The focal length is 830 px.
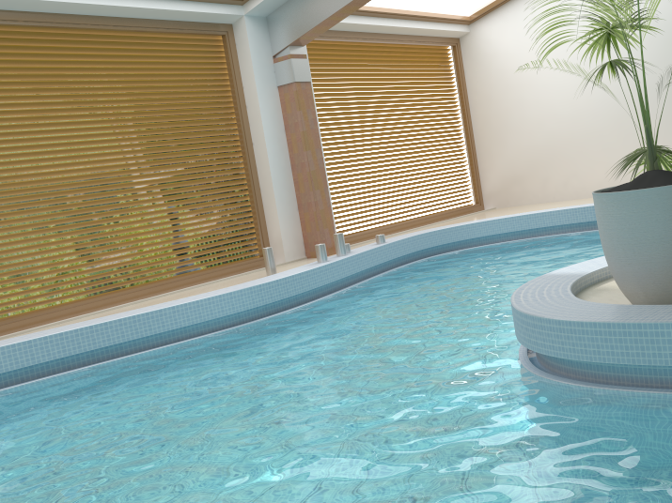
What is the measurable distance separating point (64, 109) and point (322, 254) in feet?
10.0

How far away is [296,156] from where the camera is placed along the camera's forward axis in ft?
34.3

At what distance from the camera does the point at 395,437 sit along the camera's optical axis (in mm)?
3759

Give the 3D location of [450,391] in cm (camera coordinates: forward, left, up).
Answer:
(435, -60, -74)

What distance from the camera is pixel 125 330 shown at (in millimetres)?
7048

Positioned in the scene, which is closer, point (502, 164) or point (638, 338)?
point (638, 338)

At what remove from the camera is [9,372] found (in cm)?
662

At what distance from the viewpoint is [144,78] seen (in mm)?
9544

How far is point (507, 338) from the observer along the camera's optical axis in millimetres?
5377

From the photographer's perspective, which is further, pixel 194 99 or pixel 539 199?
pixel 539 199

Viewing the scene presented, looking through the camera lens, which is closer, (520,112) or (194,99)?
(194,99)

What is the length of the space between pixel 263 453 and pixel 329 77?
8.88m

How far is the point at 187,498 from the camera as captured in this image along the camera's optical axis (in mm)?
3441

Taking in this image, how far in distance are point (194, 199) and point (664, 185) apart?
663 centimetres

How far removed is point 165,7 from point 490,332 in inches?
221

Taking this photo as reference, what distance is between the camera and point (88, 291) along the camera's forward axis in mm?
8766

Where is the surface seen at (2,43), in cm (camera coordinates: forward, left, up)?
(829, 326, 204)

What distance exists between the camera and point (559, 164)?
1349 cm

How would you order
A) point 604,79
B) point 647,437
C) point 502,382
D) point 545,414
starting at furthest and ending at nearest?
1. point 604,79
2. point 502,382
3. point 545,414
4. point 647,437

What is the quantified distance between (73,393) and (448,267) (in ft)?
15.6

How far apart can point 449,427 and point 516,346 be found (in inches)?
57.9

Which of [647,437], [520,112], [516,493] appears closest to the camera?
[516,493]

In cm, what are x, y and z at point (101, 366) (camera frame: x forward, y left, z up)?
(682, 189, -93)
